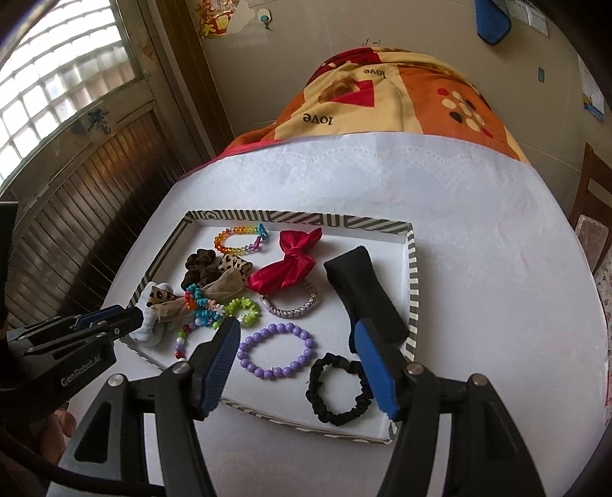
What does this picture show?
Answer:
A gripper is held over a white-covered table with a shallow white box of bracelets and hair accessories, and a colourful patterned cloth lies at the far end.
I want the one farther from the camera, the red bow located at (x=287, y=264) or the black scrunchie located at (x=339, y=390). Reply in plain English.
Answer:
Of the red bow located at (x=287, y=264) and the black scrunchie located at (x=339, y=390), the one sitting further away is the red bow.
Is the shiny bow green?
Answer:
No, the bow is red.
i need the depth for the point located at (x=363, y=291)
In millimeters, please. Reply in plain English.
Answer:
Seen from the camera, the point located at (x=363, y=291) lies at a depth of 212 mm.
